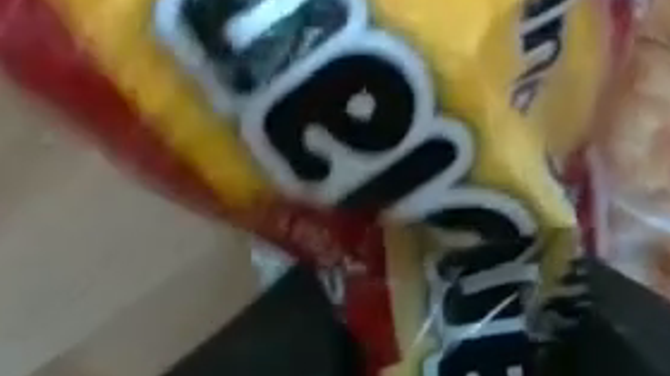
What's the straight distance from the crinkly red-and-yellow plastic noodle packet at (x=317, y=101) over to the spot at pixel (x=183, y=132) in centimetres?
1.1 centimeters
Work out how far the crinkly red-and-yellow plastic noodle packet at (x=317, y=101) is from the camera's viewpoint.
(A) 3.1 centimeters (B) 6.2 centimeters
B
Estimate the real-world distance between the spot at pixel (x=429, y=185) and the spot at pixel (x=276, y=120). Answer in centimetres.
1.4 centimeters
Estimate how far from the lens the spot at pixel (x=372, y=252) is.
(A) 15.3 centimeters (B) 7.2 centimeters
B
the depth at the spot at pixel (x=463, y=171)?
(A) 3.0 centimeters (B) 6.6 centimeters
B
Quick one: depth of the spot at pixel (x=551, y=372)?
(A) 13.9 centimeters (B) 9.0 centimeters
B
